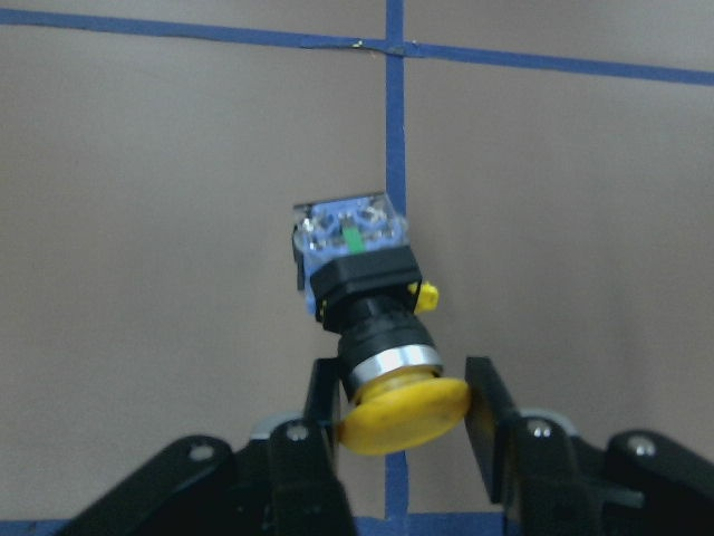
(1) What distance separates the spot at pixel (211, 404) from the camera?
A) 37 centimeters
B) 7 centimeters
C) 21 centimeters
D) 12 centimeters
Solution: C)
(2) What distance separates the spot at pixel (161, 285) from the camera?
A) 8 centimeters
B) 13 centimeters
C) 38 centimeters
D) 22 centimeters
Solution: D)
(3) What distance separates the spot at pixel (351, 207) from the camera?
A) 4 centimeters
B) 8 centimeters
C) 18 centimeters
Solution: C)
